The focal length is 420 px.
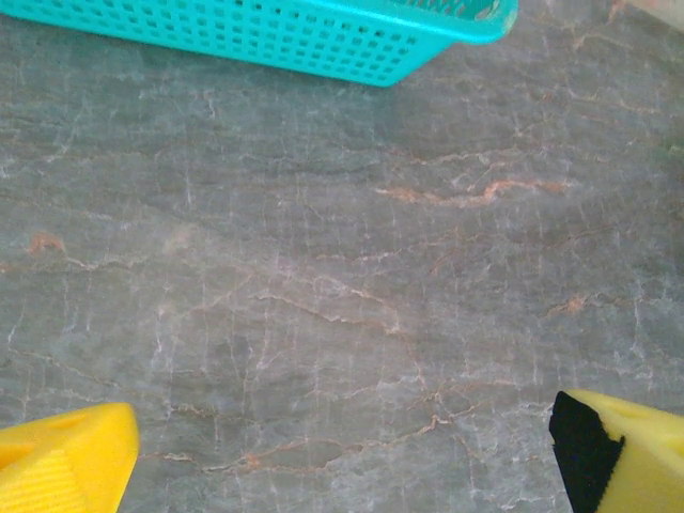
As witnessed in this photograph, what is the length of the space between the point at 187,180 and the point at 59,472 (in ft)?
0.767

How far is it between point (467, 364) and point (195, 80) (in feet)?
0.921

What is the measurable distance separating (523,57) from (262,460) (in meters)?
0.396

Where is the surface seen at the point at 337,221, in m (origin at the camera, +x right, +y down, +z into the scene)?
(0.000, -0.025, 0.300)

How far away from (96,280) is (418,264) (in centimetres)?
21.2

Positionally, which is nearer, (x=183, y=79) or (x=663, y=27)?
(x=183, y=79)

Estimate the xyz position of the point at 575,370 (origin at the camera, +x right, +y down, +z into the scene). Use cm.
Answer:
(18.4, 8.7, 32.1)

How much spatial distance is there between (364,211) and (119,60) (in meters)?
0.200

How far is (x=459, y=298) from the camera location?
31.0 centimetres

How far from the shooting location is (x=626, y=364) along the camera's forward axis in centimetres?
33.4

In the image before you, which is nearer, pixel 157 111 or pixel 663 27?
pixel 157 111

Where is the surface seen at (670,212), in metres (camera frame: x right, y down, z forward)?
(0.308, -0.042, 0.384)

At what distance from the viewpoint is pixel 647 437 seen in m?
0.069

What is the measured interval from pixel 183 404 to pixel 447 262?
204 millimetres

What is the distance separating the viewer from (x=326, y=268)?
29.0cm

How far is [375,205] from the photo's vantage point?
1.017ft

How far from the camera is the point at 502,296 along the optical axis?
0.319m

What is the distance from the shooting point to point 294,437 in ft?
0.852

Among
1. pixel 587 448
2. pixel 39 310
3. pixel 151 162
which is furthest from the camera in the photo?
pixel 151 162

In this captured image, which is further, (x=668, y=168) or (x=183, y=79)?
(x=668, y=168)

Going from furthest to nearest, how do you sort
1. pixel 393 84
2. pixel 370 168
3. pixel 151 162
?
pixel 393 84
pixel 370 168
pixel 151 162

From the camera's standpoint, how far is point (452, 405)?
0.290 meters

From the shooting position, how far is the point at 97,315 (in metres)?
0.248
